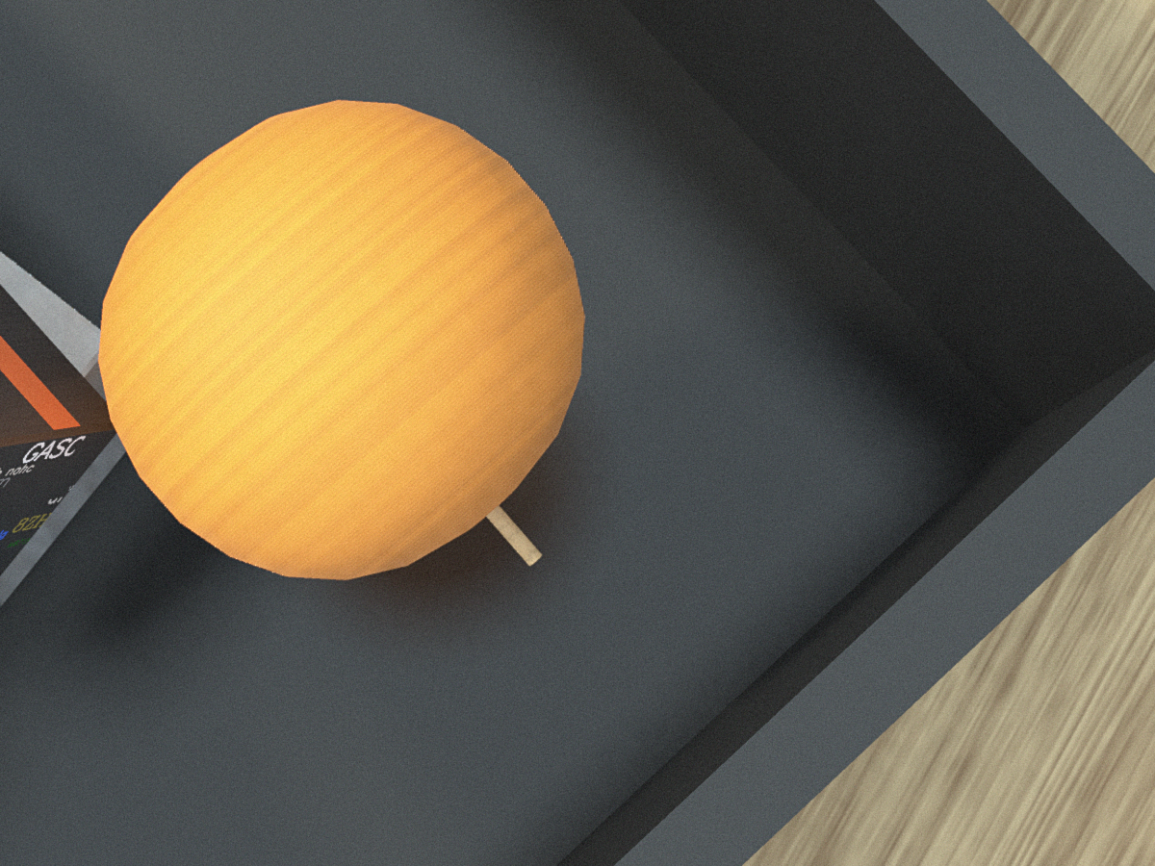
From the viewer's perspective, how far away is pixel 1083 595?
1.407 ft

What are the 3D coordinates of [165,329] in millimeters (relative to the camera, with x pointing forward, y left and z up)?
(298, 56, 14)

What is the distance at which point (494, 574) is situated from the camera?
426 millimetres

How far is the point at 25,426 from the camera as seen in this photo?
31.0 centimetres

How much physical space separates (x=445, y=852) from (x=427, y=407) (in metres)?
0.15

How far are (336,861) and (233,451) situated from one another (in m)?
0.15

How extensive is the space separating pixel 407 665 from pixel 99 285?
0.10 m

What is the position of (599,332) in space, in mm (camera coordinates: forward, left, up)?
(432, -4, 20)

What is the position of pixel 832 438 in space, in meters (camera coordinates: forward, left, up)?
(0.430, -0.050, -0.001)

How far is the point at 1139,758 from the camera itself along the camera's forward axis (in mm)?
425

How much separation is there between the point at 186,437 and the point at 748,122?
0.17 meters

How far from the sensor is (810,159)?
1.350 feet

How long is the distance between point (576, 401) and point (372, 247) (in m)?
0.14

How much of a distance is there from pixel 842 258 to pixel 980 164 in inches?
3.91

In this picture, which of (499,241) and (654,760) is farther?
(654,760)

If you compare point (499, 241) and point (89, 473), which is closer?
point (499, 241)

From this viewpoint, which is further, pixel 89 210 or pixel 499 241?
pixel 89 210

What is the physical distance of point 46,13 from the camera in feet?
1.44

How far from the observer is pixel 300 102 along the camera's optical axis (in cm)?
43.8

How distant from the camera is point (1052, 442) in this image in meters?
0.34

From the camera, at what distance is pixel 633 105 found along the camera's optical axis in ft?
1.44
